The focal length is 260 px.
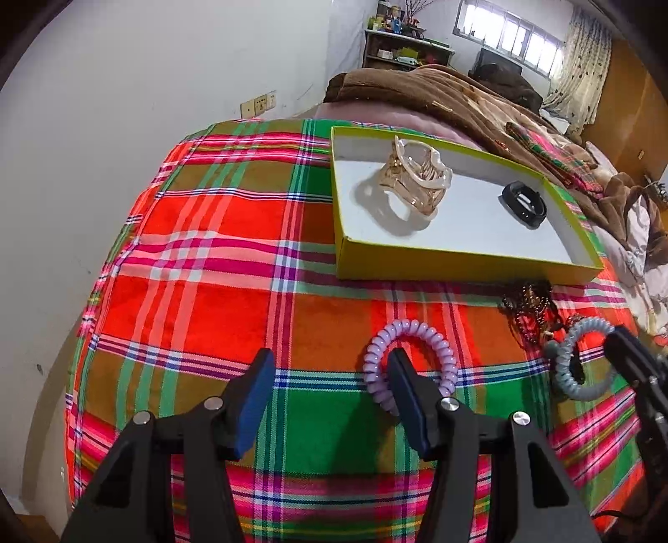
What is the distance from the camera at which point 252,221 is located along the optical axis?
169 millimetres

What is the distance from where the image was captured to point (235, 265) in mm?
147

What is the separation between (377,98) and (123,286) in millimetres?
466

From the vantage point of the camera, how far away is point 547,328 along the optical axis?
0.132 m

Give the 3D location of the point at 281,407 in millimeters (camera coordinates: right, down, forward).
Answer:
(-23, 56, 110)

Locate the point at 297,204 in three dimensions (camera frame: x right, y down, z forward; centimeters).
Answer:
(-2.5, -6.3, 18.5)

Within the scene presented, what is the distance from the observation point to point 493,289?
15.7cm

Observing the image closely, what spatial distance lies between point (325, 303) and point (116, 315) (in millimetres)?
135

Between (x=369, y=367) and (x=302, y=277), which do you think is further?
(x=302, y=277)

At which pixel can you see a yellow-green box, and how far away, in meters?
[459, 259], 0.133 meters

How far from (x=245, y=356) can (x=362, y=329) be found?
0.062 metres

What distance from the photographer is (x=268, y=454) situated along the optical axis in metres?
0.098

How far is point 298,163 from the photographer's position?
215mm

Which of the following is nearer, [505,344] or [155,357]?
[155,357]

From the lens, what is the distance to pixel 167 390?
0.104 meters

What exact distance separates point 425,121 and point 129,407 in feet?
1.700

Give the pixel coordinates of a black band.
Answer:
[524,204]

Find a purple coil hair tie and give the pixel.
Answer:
[375, 347]

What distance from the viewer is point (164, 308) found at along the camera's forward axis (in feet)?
0.413

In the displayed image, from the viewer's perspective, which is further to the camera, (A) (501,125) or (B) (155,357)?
(A) (501,125)
